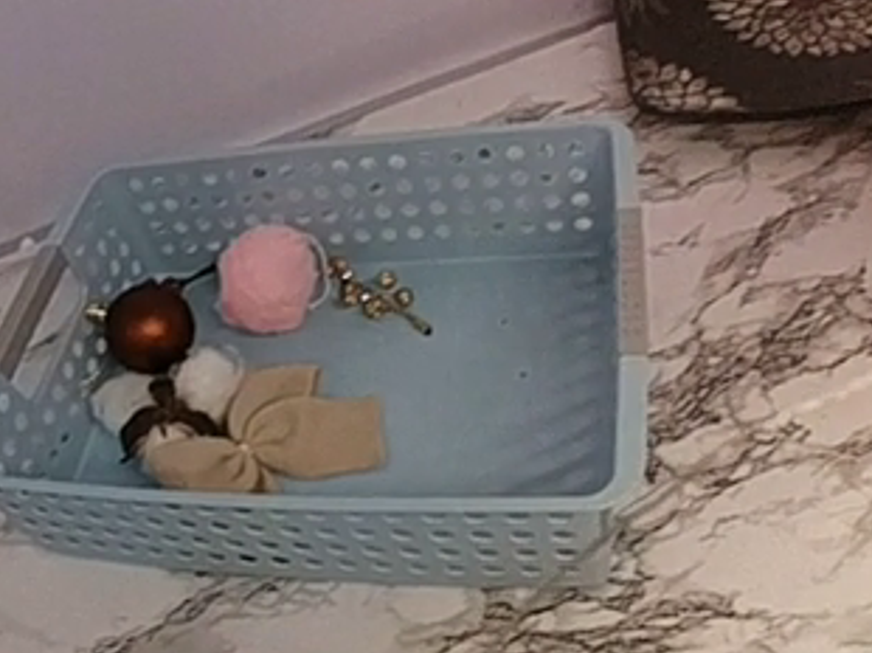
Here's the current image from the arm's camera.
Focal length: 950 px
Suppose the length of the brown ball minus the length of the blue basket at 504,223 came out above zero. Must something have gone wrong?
yes

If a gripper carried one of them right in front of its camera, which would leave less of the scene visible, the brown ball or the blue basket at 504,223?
the blue basket

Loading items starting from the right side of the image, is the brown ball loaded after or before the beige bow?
after

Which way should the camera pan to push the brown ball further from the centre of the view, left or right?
right

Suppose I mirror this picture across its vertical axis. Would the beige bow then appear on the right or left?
right

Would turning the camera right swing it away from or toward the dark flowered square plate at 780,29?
toward

